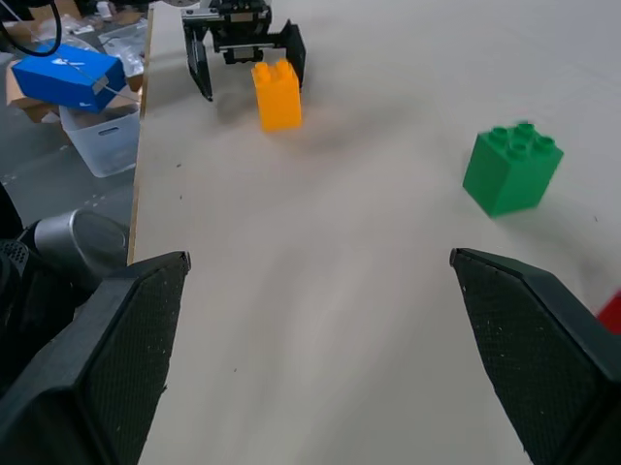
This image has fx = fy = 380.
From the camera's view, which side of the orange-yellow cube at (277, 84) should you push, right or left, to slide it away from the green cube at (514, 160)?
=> right
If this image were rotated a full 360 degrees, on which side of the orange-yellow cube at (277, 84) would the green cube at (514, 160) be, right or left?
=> right
